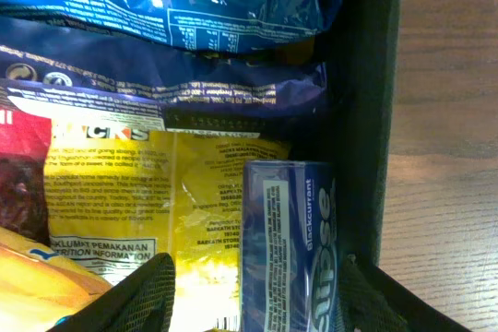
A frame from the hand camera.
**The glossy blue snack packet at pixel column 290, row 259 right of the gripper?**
Yep.

